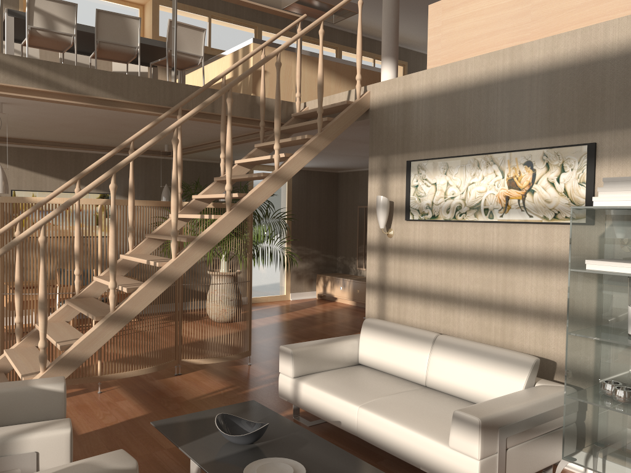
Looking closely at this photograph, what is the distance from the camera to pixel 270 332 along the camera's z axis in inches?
280

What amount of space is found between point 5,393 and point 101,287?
1.58 metres

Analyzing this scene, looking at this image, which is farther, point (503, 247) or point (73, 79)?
point (73, 79)

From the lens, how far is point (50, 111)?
5200 mm

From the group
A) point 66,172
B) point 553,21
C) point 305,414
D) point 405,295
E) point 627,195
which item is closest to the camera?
point 627,195

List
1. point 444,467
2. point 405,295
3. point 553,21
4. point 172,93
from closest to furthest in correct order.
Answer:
point 444,467, point 553,21, point 405,295, point 172,93

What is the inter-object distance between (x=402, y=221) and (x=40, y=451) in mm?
3082

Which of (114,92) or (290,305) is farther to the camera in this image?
(290,305)

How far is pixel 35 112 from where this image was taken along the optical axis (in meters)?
5.25

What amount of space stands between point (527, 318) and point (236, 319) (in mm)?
5070

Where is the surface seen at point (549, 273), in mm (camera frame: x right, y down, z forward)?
(1498, 238, 3492)

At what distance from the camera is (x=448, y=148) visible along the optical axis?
163 inches

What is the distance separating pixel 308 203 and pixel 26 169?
466cm

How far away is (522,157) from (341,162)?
5.25m

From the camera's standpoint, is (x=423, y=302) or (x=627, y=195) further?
(x=423, y=302)

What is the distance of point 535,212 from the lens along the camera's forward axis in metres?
3.55

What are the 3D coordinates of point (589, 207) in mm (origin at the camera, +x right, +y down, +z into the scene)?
(1332, -142, 2657)

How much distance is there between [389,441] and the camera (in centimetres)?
308

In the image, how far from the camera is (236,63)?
5.09 m

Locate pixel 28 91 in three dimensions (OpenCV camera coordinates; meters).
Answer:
(-2.22, -1.12, 4.23)

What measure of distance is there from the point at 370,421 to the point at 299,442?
0.48 meters

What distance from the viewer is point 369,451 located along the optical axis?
356 centimetres

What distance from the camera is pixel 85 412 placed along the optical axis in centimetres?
416
